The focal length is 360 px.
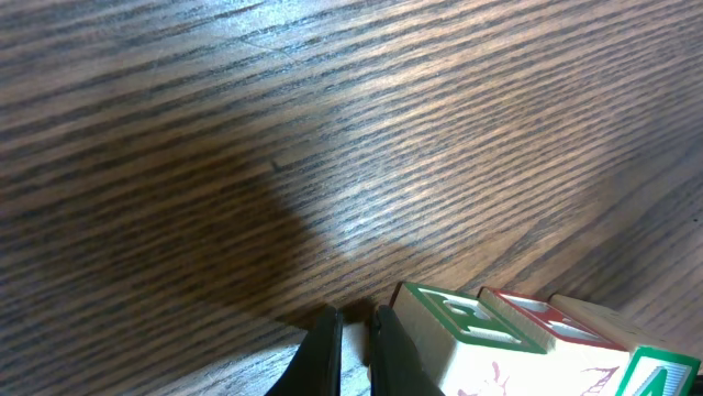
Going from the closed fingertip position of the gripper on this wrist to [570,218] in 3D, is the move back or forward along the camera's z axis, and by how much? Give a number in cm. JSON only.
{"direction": "forward", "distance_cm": 2.4}

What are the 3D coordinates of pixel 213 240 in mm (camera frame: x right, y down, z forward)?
(-33, 10, 84)

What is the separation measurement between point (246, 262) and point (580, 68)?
0.110 meters

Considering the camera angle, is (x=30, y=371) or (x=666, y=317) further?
(x=666, y=317)

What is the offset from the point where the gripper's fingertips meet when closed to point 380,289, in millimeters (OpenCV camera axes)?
(9, -8, 7)

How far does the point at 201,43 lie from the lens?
73mm

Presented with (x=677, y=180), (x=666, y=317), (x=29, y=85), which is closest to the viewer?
(x=29, y=85)

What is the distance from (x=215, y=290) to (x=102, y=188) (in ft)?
0.110

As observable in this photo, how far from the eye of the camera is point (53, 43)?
0.065 metres

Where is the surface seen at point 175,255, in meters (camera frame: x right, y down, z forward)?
(-0.041, 0.013, 0.082)

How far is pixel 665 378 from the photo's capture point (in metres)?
0.102

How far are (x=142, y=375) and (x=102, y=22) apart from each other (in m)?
0.079

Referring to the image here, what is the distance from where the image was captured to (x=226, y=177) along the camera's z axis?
0.266ft

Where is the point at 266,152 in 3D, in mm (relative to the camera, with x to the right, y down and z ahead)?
(-20, -11, 83)

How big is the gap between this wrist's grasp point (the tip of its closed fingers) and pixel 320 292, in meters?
0.012

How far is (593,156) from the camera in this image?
0.116m

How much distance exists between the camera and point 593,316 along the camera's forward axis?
115 millimetres

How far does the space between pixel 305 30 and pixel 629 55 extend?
0.102 metres

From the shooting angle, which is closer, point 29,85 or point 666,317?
point 29,85

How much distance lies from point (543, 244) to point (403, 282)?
0.169ft

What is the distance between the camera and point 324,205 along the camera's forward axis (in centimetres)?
9.0

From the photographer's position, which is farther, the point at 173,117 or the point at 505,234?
the point at 505,234

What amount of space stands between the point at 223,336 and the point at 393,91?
7.5 cm

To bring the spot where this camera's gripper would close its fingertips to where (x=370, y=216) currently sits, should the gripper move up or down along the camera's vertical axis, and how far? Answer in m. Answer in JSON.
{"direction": "up", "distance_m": 0.029}

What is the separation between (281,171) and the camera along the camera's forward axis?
0.278 ft

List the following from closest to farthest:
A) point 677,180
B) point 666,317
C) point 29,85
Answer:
point 29,85, point 677,180, point 666,317

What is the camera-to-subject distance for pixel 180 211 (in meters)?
0.080
